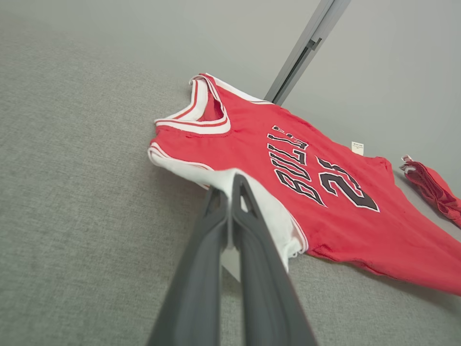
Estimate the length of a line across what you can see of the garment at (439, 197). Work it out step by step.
Actual size ≈ 4.5 cm
Edges: (432, 205), (449, 188)
Size in pixels = sqrt((449 - 432)^2 + (205 - 188)^2) = 24 px
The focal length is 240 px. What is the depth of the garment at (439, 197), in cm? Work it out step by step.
Distance = focal length * actual size / size in pixels = 240 * 4.5 / 24 = 45.0 cm
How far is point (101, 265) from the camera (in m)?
0.148
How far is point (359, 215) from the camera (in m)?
0.298
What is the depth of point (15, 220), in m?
0.142
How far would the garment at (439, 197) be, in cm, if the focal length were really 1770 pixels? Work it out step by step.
Distance = focal length * actual size / size in pixels = 1770 * 4.5 / 24 = 331.9 cm
